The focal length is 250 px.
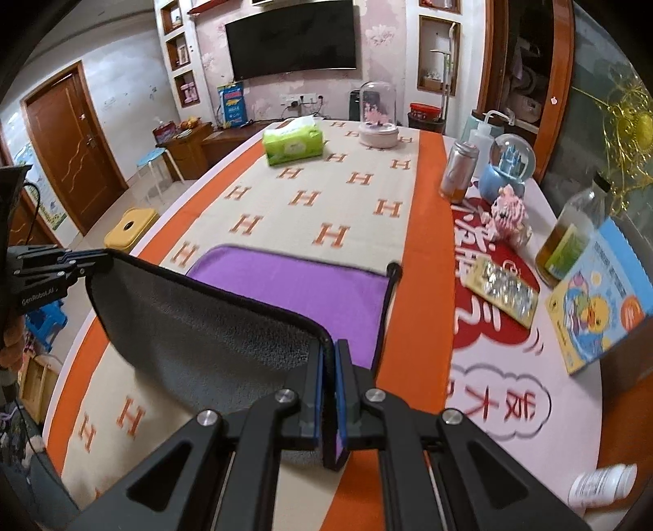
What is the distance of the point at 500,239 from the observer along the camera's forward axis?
34.4cm

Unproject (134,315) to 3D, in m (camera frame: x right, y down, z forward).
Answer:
(-0.170, 0.030, 0.170)

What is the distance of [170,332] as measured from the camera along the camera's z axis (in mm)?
158

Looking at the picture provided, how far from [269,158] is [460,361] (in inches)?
21.11

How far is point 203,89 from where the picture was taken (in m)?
1.662

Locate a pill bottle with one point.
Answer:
(603, 486)

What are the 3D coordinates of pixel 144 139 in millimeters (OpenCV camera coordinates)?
(-2577, -1979, 2367)

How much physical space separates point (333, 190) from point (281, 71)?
6.227 feet

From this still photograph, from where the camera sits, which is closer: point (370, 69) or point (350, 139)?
point (350, 139)

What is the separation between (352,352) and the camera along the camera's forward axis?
0.833 feet

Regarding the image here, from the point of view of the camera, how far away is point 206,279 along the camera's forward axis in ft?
1.070

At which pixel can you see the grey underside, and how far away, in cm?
(196, 326), 15.1 cm

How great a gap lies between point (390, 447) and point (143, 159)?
261.6 cm

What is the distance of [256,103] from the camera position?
5.994 feet

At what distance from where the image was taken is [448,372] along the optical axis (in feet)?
0.773

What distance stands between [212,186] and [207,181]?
41 mm

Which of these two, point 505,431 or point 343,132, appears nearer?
point 505,431

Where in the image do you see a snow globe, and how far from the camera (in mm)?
[508,163], 338 mm

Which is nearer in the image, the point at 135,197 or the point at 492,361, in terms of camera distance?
the point at 492,361

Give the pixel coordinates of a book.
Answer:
(596, 302)

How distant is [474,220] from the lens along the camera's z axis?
38.1 cm
